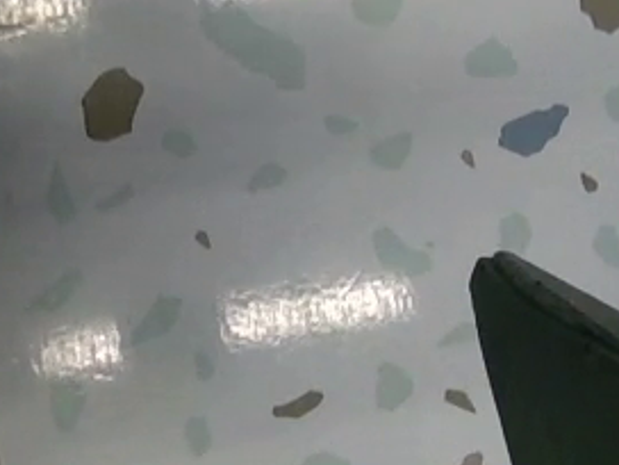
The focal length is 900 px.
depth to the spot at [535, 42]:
0.236 m
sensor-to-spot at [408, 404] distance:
0.256 m
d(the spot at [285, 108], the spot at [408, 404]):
0.090 m
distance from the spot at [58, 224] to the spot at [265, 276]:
0.056 m
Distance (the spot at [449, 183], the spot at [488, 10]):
0.046 m
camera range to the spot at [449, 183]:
0.242 m
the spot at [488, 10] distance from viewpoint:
0.232 m
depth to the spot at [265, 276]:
0.239 m
